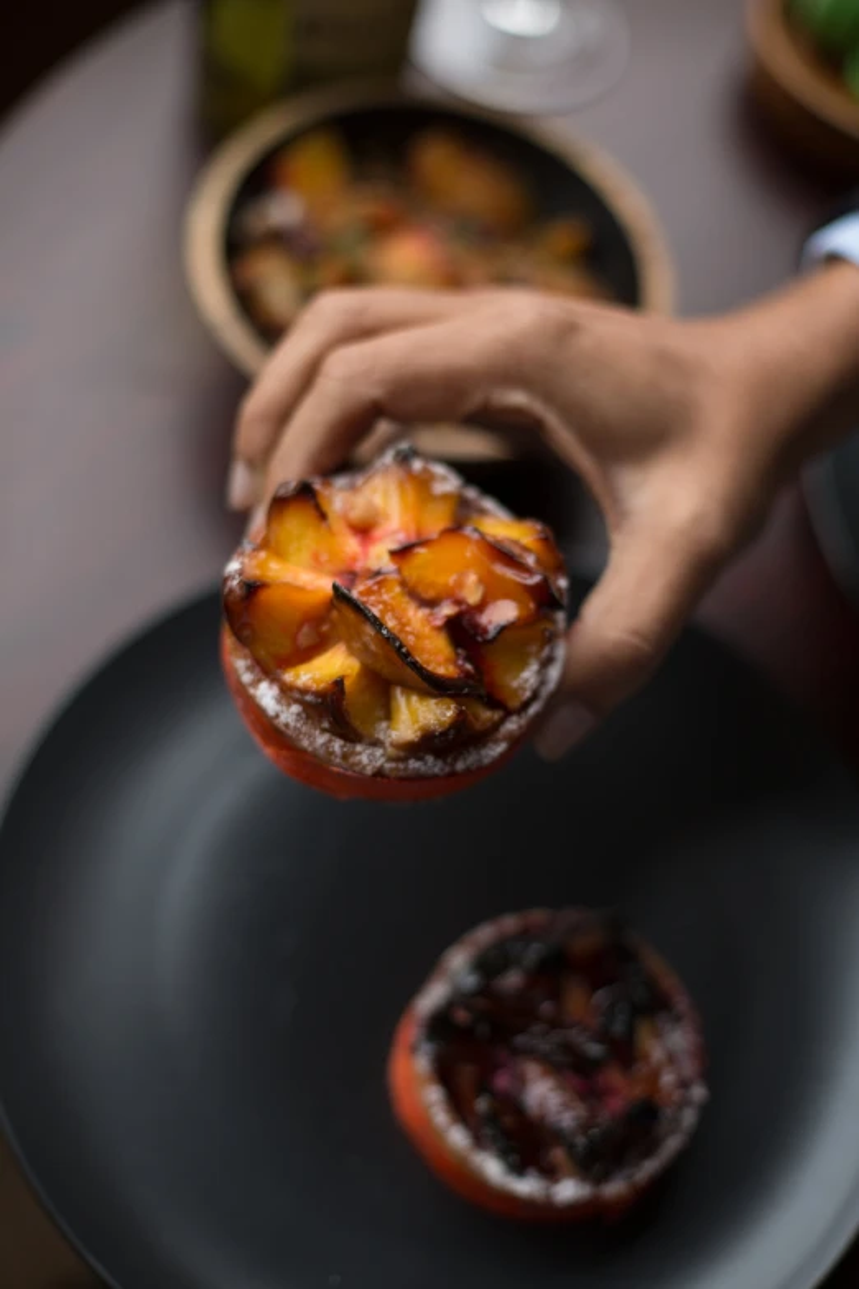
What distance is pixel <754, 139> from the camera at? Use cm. 80.7 centimeters
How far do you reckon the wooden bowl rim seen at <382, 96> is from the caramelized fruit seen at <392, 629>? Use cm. 29.5 centimeters
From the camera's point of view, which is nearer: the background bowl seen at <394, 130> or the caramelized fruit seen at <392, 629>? the caramelized fruit
